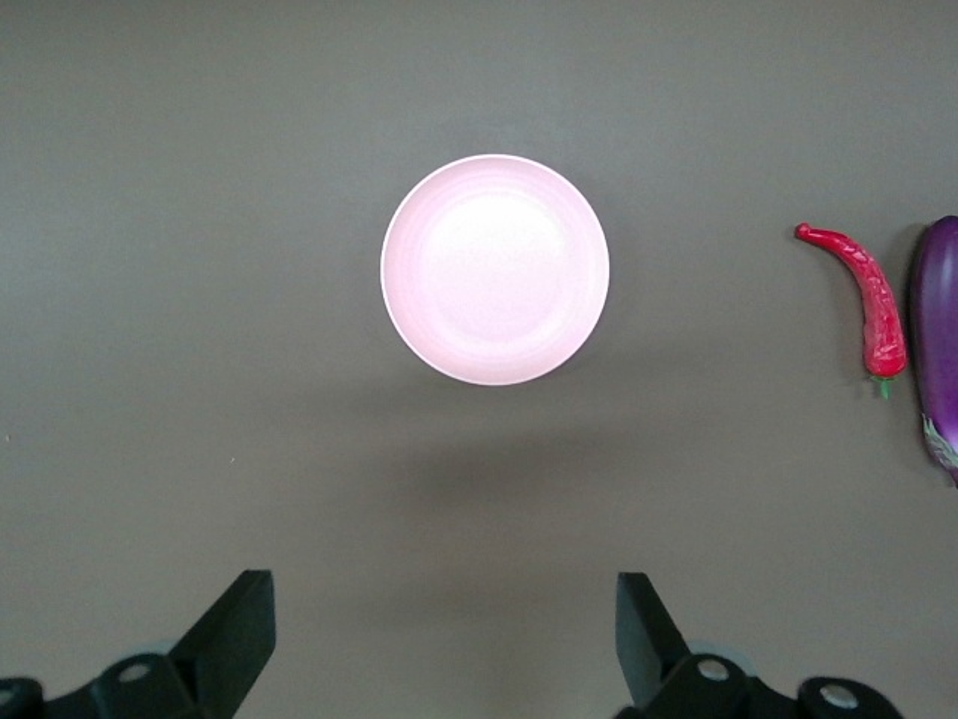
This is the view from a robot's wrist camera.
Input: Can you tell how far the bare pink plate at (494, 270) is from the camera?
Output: ~0.515 metres.
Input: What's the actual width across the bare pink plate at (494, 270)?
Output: ~0.196 metres.
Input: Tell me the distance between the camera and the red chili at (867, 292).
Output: ~0.508 metres.
